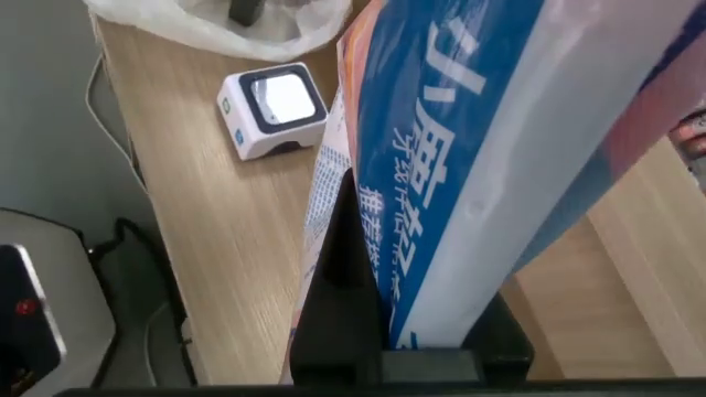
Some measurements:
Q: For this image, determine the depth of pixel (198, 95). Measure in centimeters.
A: About 46.5 cm.
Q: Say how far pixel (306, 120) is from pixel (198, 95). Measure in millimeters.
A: About 148 mm.
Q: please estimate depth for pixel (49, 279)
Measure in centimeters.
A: About 76.2 cm.
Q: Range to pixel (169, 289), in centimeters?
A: About 99.4 cm.
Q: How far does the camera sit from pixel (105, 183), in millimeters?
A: About 1017 mm.
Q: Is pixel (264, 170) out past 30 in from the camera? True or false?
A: False.
